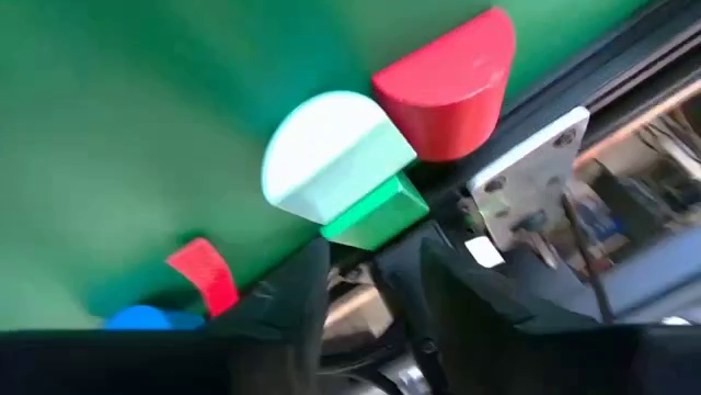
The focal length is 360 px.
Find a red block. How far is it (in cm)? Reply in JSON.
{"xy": [451, 83], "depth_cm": 9.7}
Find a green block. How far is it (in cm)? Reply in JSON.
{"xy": [379, 215], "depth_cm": 13.1}
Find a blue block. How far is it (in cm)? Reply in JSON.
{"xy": [146, 319], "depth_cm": 14.0}
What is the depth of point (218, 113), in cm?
9.2
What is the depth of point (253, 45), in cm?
8.2
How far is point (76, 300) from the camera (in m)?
0.125
